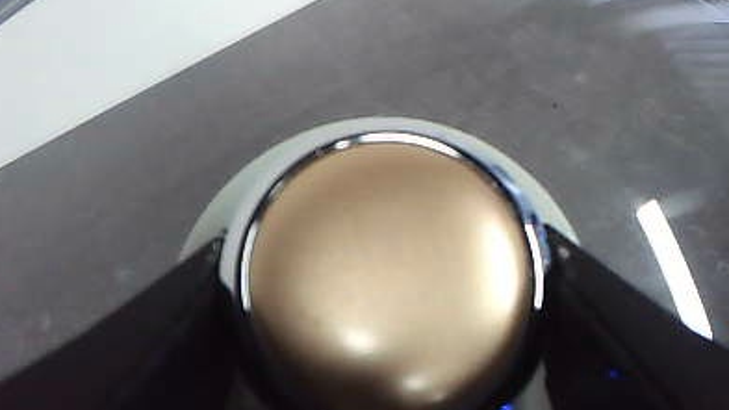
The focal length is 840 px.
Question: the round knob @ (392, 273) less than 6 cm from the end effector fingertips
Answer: Yes.

